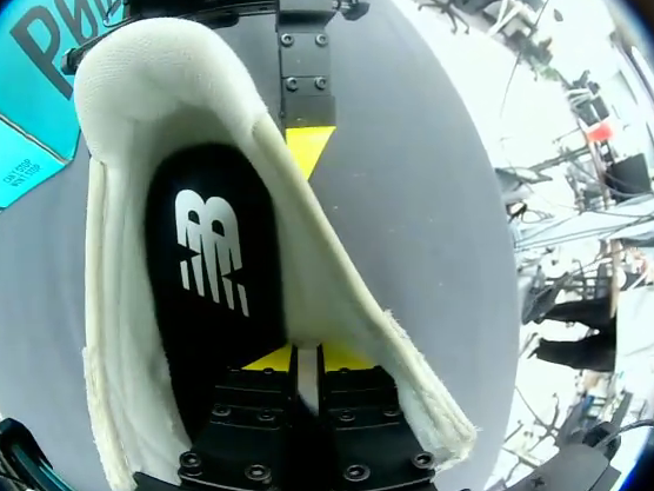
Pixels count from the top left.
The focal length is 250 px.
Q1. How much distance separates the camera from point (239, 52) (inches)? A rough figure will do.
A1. 6 in

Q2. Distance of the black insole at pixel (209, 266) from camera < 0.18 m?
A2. yes

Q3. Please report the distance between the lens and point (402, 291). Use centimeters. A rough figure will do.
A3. 16 cm

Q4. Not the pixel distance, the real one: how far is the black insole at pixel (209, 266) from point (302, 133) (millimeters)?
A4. 68 mm

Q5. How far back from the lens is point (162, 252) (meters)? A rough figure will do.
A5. 0.09 m

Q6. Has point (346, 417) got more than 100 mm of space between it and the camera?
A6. no

